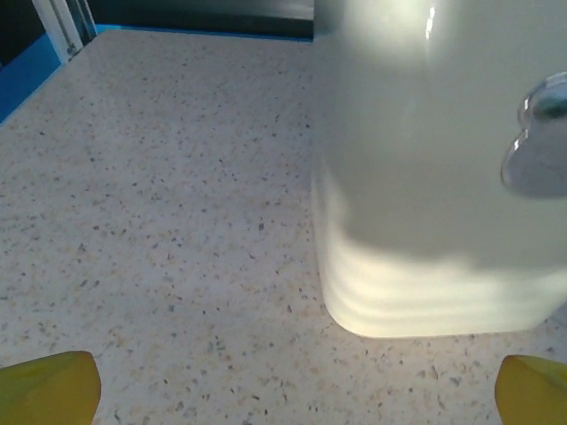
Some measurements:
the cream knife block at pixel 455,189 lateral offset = 4.6 centimeters right
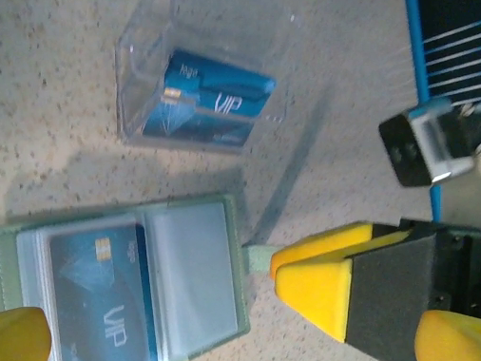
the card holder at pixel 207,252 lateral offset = 1.7 centimeters left
